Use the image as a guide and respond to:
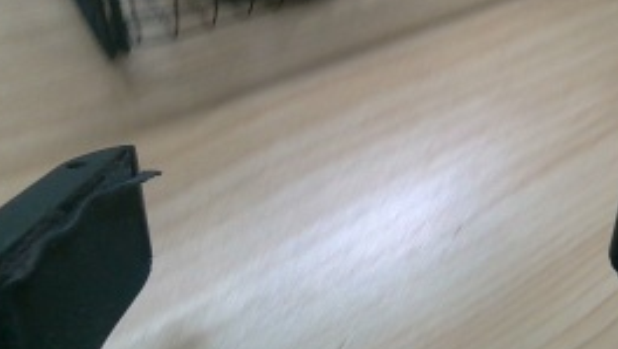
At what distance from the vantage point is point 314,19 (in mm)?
196

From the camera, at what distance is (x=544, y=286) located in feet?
0.479

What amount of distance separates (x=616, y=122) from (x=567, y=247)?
0.063m

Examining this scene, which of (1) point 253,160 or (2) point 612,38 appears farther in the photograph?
(2) point 612,38

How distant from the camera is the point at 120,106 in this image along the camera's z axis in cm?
16.7

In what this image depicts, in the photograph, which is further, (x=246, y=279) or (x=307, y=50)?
(x=307, y=50)

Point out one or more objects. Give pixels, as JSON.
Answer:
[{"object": "wire basket", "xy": [104, 5]}]

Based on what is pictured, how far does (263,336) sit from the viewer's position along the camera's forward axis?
13.3cm

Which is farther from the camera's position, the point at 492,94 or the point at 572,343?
the point at 492,94

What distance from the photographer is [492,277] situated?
147mm

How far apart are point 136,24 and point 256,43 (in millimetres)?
42

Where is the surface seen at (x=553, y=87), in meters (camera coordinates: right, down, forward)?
(0.095, -0.034, 0.191)

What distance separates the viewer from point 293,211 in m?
0.153

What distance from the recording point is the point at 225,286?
0.139 metres

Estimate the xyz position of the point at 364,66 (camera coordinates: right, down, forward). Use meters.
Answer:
(0.021, -0.040, 0.187)

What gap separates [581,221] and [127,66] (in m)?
0.159

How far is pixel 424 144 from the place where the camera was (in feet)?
0.559

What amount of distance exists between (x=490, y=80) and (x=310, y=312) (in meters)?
0.113
